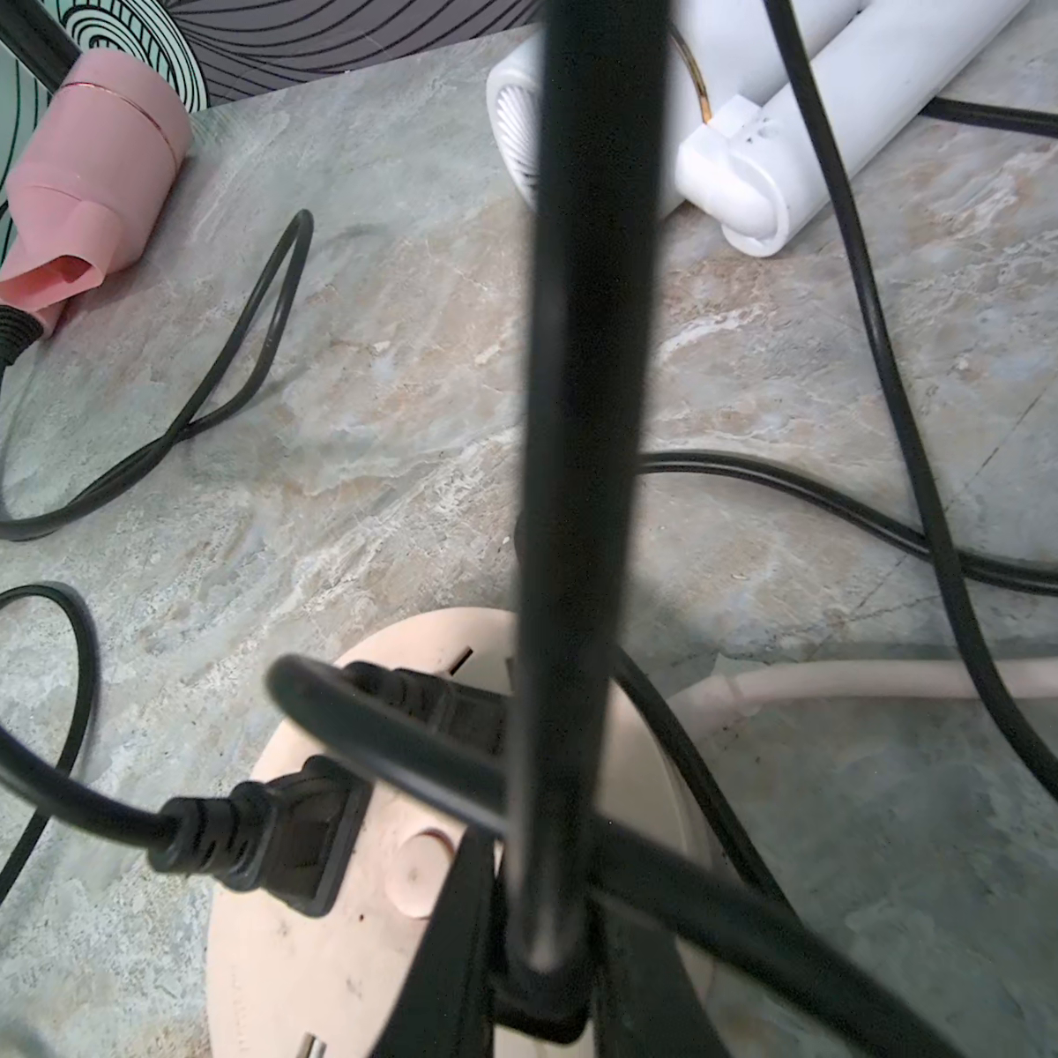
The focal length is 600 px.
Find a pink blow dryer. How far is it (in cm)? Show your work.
Location: (97, 183)
Endpoints: (29, 314), (145, 64)
Span in pixels = √((145 − 29)² + (314 − 64)²) = 276 px
Physical span ≈ 16.3 cm
Depth = focal length × physical span / span in pixels = 600 × 16.3 / 276 = 35.4 cm
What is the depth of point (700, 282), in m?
0.201
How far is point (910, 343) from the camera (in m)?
0.165
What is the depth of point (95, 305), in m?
0.365
